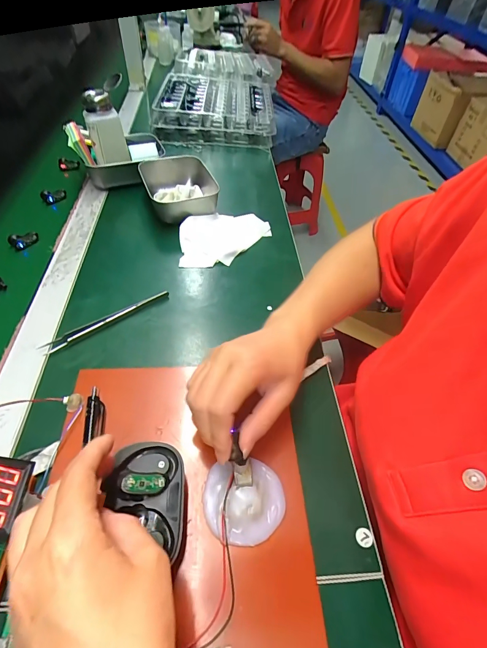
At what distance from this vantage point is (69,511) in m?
0.17

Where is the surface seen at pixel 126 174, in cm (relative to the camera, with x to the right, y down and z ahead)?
(-17.7, -22.7, 51.7)

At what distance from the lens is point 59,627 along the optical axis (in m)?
0.14

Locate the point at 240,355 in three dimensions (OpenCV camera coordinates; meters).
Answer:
(-0.003, 0.024, 0.258)

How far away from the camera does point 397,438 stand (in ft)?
0.80

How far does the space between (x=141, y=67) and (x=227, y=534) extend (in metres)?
0.90

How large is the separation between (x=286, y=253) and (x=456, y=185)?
0.23m

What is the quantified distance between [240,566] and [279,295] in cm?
29.0

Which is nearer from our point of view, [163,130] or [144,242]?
[144,242]

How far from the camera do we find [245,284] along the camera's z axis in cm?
44.6

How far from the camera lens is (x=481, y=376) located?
214 mm

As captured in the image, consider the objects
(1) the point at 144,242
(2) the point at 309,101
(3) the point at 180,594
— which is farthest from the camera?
(2) the point at 309,101

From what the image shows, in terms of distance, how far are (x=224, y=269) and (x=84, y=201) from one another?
25.4 cm

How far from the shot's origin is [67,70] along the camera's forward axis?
1.03 meters

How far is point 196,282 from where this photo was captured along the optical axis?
1.430ft

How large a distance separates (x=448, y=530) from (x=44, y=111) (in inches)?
41.88

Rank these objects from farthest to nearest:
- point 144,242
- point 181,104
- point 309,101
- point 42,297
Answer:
point 309,101, point 181,104, point 144,242, point 42,297

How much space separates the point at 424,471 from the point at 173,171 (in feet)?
1.69

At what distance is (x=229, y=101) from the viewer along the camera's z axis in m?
0.69

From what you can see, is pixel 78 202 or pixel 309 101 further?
pixel 309 101

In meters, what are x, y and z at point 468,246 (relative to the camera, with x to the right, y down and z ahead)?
(0.158, -0.054, 0.240)

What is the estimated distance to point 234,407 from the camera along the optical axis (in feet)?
0.79
